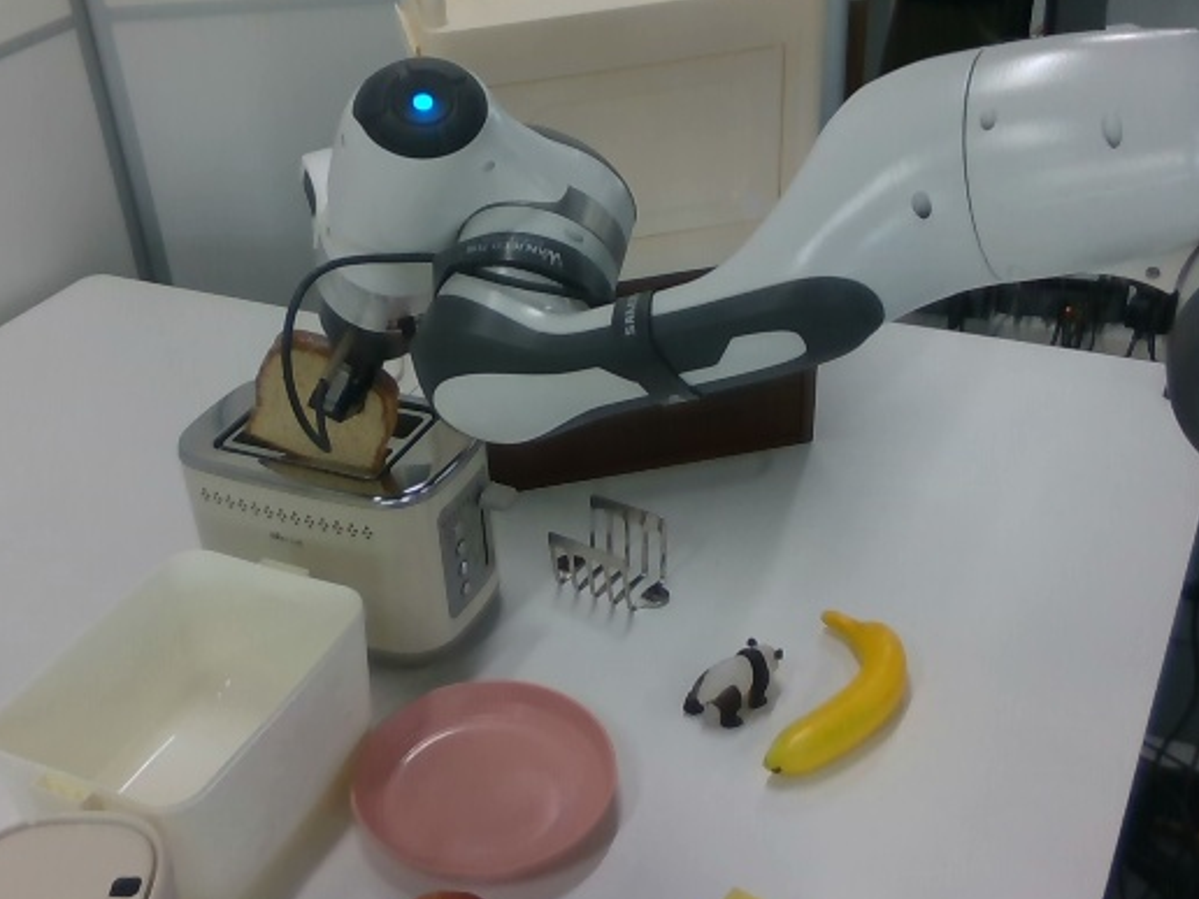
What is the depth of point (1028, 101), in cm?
61.3
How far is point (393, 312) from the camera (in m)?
0.869
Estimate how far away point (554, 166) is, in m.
0.779
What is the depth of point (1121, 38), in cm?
61.5
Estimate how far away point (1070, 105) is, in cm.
60.4
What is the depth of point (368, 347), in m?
0.924
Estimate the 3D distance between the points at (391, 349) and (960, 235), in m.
0.403
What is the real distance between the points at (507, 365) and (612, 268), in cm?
9.9
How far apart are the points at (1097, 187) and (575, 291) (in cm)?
26.8
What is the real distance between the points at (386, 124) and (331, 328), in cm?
21.4
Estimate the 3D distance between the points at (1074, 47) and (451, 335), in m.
0.325
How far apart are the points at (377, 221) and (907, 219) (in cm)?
28.8
